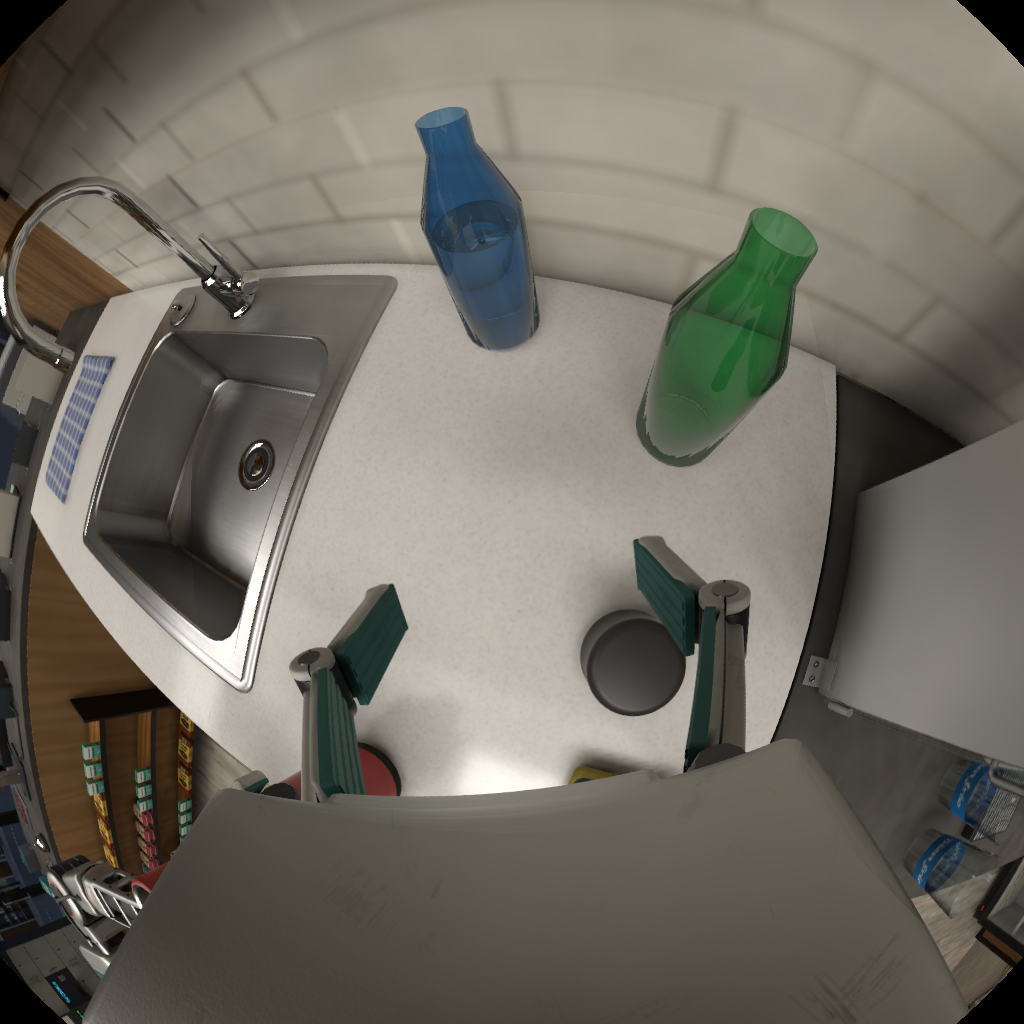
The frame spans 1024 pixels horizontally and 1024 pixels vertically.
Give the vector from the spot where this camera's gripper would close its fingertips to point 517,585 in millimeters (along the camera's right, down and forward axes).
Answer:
(3, 24, 163)

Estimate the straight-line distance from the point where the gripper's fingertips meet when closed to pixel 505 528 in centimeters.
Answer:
17.5

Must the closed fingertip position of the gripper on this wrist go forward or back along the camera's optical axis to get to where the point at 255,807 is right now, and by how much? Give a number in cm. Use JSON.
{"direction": "back", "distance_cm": 12.5}

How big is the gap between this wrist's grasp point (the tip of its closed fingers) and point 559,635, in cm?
16.8

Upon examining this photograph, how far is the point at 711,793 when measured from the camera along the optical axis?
1.47 inches

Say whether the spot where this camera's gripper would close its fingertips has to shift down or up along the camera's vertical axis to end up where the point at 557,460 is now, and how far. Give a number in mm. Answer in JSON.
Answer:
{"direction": "up", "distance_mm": 80}

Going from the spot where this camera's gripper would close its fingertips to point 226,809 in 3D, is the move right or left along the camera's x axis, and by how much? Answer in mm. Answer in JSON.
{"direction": "left", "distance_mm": 47}

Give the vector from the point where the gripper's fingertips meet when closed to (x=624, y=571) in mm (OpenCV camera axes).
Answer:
(90, 12, 152)

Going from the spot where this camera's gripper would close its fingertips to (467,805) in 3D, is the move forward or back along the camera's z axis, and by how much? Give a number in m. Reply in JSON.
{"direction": "back", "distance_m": 0.119}

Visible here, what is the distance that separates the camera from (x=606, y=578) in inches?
12.68

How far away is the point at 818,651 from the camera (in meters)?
0.29

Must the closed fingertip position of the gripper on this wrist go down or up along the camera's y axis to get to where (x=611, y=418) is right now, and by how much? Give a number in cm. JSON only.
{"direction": "up", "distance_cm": 11.9}

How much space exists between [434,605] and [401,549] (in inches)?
2.28

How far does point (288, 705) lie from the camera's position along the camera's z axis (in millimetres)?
340

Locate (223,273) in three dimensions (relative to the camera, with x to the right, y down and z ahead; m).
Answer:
(-0.385, -0.318, 0.384)

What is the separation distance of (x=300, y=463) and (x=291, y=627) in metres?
0.17

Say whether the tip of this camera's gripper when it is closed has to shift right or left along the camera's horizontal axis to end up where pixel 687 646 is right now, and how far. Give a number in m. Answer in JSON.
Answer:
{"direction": "right", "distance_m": 0.056}

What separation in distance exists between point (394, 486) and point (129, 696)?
5.074ft

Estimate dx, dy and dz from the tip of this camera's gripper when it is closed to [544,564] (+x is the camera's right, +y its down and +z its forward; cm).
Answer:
(2.5, 0.6, 16.3)

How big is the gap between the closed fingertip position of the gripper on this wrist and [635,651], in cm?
12.4
